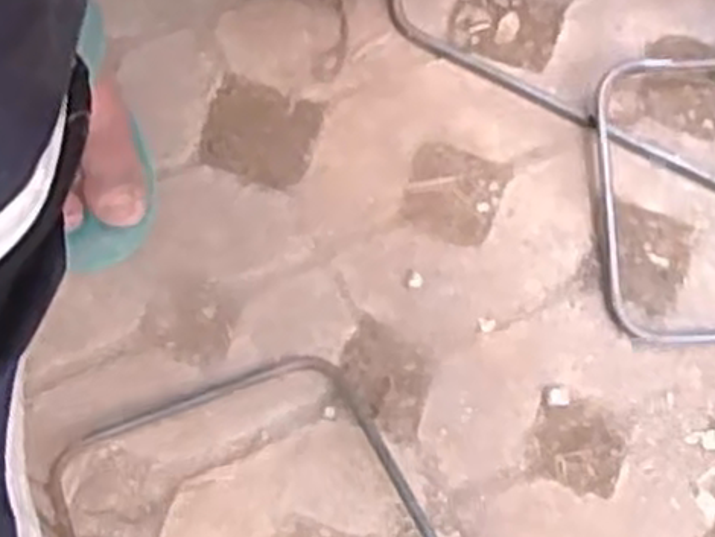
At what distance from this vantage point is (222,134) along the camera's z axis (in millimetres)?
612

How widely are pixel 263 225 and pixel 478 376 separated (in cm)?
14.0

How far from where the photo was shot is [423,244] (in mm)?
603

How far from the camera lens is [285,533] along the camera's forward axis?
0.56 meters

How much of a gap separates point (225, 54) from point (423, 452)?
0.25 metres

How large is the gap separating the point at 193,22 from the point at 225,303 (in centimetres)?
16.4

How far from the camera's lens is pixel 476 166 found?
2.028 feet

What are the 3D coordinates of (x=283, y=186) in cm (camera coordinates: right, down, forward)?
(-4.1, -4.5, 60.6)

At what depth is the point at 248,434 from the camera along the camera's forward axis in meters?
0.56

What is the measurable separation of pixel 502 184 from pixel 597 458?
0.513ft

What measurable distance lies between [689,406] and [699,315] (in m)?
0.05

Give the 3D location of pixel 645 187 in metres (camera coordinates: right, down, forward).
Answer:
(0.158, -0.043, 0.621)

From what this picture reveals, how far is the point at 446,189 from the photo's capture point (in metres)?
0.61

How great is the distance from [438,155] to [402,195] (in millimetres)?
31

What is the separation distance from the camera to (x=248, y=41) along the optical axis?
0.63 meters

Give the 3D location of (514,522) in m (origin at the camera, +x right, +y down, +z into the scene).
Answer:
(0.081, 0.131, 0.567)

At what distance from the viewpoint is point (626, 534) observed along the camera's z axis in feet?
1.87

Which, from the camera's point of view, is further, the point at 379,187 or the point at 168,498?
the point at 379,187

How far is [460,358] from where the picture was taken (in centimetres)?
58.7

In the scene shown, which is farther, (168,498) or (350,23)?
(350,23)
